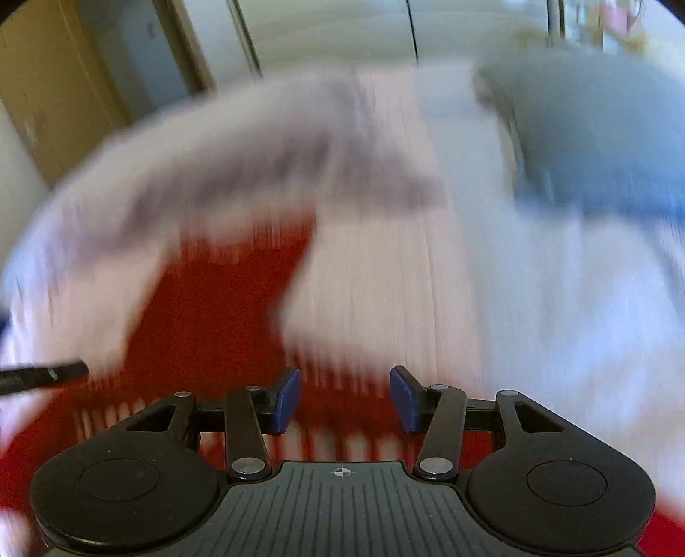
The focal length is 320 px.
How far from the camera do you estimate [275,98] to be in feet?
1.286

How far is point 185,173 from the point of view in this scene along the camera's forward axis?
14.38 inches

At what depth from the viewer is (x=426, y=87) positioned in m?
0.561

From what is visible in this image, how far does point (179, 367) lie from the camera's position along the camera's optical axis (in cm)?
24.9

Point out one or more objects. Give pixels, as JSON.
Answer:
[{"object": "grey pillow", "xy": [600, 142]}]

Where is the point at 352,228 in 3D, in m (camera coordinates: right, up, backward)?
(0.010, 0.069, -0.319)

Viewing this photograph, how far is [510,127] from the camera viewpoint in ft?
1.103

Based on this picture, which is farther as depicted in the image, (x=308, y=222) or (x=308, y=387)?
(x=308, y=222)

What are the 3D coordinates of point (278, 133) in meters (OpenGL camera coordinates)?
(-0.080, 0.200, -0.349)

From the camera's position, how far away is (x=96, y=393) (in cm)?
25.6

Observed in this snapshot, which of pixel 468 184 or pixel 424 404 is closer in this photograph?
pixel 424 404

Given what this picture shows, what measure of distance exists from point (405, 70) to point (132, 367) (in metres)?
0.874

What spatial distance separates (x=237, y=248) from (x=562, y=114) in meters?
0.411

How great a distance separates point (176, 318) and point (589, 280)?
1.281ft

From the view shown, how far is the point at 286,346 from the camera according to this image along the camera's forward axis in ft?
0.817

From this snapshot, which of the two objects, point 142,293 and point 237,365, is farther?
point 142,293

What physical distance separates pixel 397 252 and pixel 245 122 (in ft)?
0.897

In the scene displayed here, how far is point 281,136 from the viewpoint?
0.348 metres
